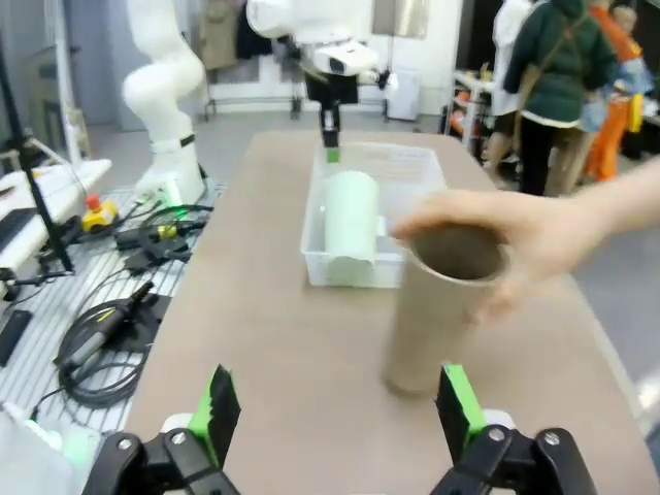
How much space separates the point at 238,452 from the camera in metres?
0.32

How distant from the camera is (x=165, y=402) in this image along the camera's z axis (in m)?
0.35

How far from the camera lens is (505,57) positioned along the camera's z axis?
5.838ft

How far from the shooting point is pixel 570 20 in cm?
127.2

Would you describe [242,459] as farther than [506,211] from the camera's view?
Yes

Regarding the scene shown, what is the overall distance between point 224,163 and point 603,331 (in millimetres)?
2821

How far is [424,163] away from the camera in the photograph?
0.65 meters

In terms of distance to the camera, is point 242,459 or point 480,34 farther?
point 480,34

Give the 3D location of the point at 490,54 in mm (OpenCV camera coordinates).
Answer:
(1780, -2346, 3601)

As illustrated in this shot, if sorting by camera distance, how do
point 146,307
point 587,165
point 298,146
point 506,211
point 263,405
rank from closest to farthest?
point 506,211, point 263,405, point 146,307, point 298,146, point 587,165

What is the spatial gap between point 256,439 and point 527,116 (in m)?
1.92

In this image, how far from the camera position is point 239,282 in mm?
516

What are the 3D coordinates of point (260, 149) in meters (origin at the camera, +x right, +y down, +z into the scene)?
(-0.190, -0.279, 0.914)

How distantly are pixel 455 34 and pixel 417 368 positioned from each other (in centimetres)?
428.4

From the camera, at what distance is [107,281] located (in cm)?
71.5

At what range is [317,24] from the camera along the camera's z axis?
46.5 centimetres

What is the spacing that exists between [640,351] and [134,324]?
81.76 inches

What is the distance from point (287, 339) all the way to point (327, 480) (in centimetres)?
17.9

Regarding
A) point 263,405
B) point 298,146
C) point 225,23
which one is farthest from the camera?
point 225,23

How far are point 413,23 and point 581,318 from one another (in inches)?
157.73

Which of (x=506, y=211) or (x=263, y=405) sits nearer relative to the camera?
(x=506, y=211)

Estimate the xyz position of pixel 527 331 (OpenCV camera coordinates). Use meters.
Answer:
(0.255, 0.096, 0.446)

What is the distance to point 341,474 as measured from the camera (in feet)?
1.00
